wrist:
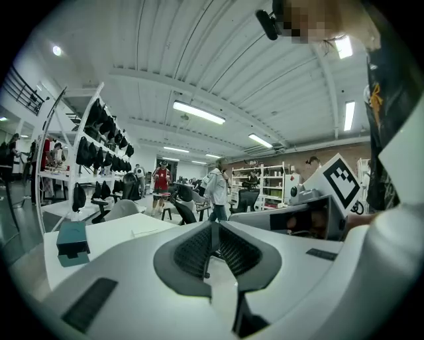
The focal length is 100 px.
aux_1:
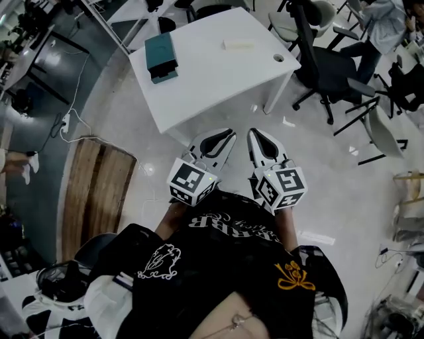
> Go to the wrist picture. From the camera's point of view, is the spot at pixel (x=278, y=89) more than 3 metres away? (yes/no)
no
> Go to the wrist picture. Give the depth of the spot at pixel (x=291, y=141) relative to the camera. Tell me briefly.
Depth: 3.49 metres.
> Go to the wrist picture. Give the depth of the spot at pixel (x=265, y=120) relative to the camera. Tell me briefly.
Close to 2.50 metres.
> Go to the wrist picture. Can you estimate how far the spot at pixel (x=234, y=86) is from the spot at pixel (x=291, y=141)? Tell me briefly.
roughly 3.41 metres
